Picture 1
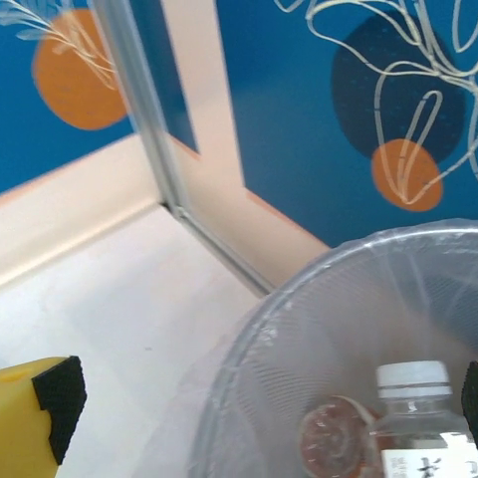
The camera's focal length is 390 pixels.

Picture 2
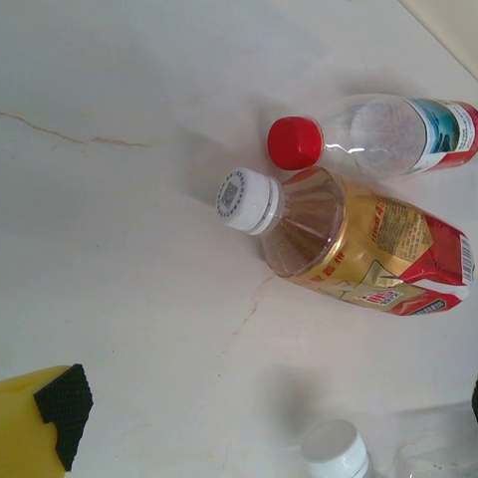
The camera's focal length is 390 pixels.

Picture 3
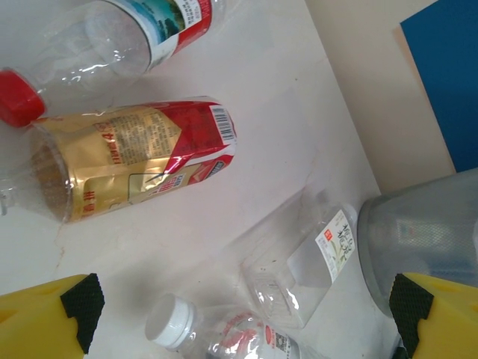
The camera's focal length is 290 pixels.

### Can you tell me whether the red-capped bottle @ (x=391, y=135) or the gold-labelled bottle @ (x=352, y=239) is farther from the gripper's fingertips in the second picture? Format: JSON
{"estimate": "red-capped bottle"}

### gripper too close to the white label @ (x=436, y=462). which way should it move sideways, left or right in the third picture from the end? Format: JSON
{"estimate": "left"}

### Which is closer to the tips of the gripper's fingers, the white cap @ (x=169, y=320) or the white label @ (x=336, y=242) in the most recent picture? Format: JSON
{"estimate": "white cap"}

